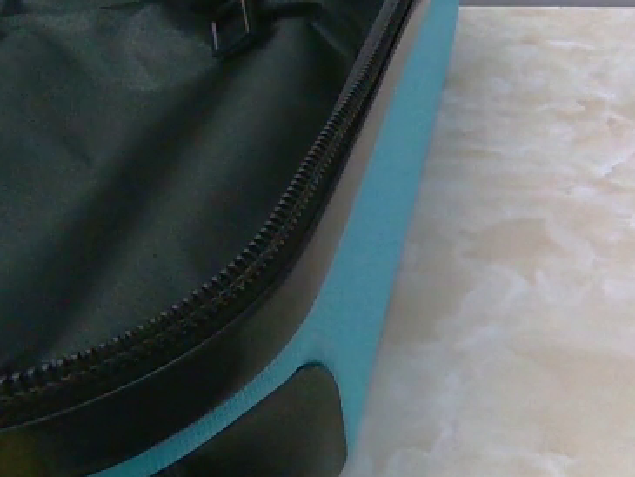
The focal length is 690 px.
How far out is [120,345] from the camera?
93 mm

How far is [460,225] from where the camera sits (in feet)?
0.910

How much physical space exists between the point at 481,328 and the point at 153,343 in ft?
0.537

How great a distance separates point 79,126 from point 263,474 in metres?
0.230

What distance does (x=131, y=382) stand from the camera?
9.3 cm

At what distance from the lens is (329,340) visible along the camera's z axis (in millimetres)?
144

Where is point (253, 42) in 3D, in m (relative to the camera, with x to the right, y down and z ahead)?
(-0.031, -0.095, 0.345)

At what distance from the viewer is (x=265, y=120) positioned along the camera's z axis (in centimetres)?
30.0

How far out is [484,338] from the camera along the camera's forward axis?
0.232m

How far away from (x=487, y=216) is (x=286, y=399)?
0.172 m

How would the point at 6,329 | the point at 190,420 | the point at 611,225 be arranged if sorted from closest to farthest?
the point at 190,420
the point at 6,329
the point at 611,225

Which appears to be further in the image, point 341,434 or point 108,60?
point 108,60

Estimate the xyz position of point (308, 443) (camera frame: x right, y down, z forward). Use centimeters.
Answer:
(-0.2, 4.2, 14.1)

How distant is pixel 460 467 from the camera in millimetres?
198

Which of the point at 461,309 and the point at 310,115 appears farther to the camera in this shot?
the point at 310,115

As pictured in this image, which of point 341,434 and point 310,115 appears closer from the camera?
point 341,434

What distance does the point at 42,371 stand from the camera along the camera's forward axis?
9.2 centimetres

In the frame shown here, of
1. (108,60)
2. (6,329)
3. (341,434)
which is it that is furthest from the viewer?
(108,60)

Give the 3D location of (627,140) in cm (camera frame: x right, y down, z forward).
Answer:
(14.4, -4.6, 30.6)

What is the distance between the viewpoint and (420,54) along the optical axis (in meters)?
0.219

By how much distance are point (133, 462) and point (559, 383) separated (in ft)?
0.510

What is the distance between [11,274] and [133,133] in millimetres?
90
